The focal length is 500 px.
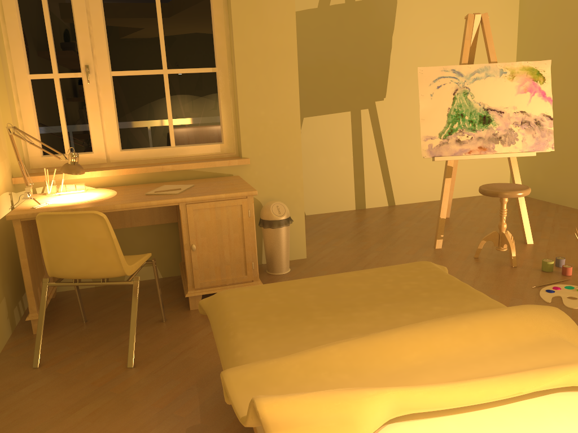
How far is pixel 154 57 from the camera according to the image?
3.53m

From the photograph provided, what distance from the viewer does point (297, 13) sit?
195 inches

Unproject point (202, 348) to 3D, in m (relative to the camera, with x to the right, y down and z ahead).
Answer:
(-0.45, 0.70, 2.64)

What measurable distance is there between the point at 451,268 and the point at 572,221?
1835 mm

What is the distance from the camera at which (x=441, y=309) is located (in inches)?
77.5

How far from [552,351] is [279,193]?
2.47 meters

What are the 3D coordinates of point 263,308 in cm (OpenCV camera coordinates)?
(-11, 38, 207)

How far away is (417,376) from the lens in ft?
4.99

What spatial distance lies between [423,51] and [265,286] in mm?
4033

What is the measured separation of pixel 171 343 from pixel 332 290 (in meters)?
1.03

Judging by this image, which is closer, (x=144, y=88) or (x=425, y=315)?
(x=425, y=315)

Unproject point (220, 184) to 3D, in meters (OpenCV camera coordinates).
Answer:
(-0.45, -0.21, 3.33)

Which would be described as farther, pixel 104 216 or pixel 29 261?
pixel 29 261

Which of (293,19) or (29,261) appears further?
(293,19)

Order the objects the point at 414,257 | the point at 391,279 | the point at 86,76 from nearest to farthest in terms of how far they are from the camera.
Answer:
the point at 391,279 → the point at 86,76 → the point at 414,257

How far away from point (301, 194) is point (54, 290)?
186 cm

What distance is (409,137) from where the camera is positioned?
555 centimetres

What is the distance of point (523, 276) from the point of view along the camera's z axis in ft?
11.1

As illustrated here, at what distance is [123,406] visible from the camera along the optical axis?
2170 mm

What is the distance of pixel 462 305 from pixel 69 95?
289 cm

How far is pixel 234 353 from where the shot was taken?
1.74 meters

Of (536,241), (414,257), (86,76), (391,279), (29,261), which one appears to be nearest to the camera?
(391,279)

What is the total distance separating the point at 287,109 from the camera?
3.70 m
